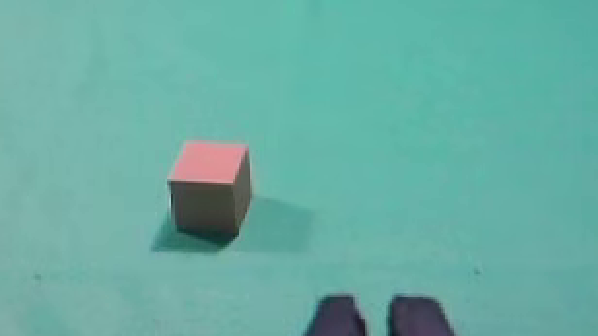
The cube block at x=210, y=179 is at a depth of 0.442 m.
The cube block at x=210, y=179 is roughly 0.040 m across.
